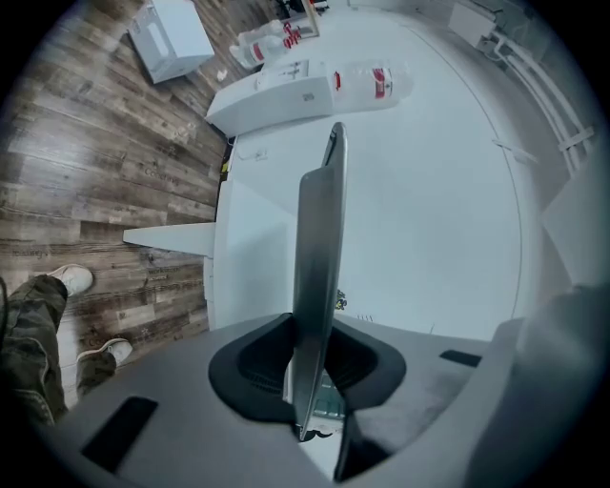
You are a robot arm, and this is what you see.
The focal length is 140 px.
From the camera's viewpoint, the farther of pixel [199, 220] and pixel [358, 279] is pixel [199, 220].
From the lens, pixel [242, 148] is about 90.9 cm away.
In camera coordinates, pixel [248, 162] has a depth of 88.6 cm.
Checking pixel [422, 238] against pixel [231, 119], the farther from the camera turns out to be pixel [231, 119].
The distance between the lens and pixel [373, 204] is 67.1 cm.
